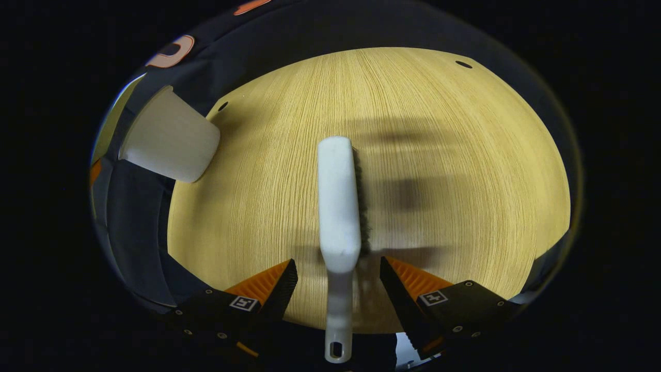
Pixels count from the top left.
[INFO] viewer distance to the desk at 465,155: 13.7 centimetres.
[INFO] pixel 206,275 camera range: 18.9 centimetres.
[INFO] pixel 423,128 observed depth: 15.9 centimetres.
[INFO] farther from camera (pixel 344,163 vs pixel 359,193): Pixel 359,193.
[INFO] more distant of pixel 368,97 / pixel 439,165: Pixel 368,97.
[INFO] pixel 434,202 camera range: 13.6 centimetres.
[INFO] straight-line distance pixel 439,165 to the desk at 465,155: 4.1 centimetres.
